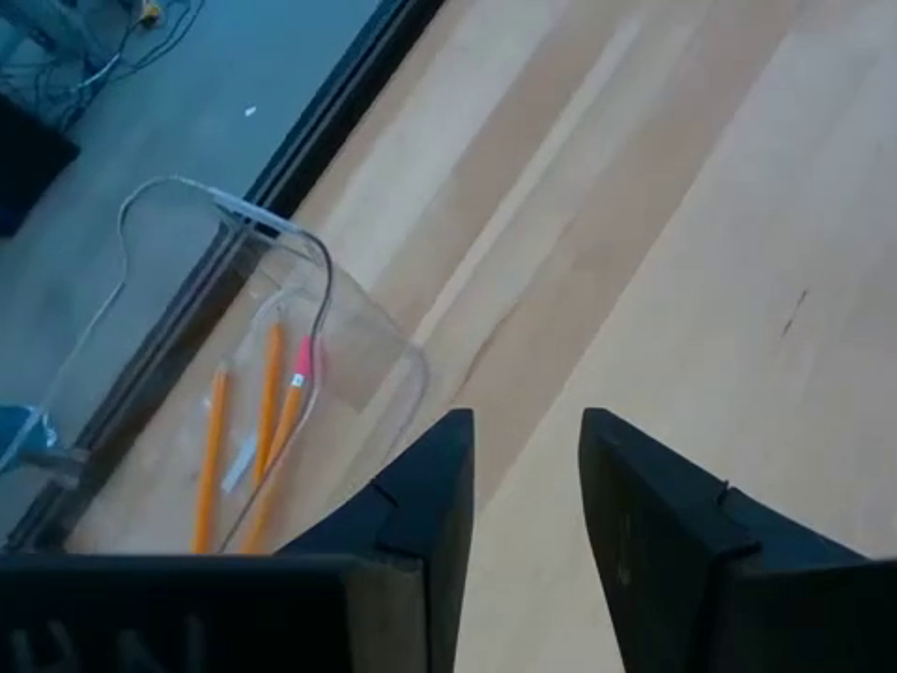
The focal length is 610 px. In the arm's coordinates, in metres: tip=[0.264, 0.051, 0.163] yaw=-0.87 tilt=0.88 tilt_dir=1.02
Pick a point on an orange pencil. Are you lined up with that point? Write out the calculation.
Orange pencil: pixel (200, 541)
Spot straight below the gripper: (642, 562)
Error right in the picture ≈ -0.252 m
Error up in the picture ≈ 0.024 m
Picture right, in the arm's axes = (cos(yaw), sin(yaw)) = (cos(-0.87), sin(-0.87)) = (0.645, -0.764)
Picture up, in the arm's axes = (-sin(yaw), cos(yaw)) = (0.764, 0.645)
Move = error right * picture right + error up * picture up = -0.252 * (0.645, -0.764) + 0.024 * (0.764, 0.645) = (-0.144, 0.208) m
Goal = tip + move = (0.264, 0.051) + (-0.144, 0.208) = (0.120, 0.259) m
Length of the move = sqrt((-0.144)^2 + 0.208^2) = 0.253 m
Lined up (within 0.02 m)? 0.253 >= 0.02, so no
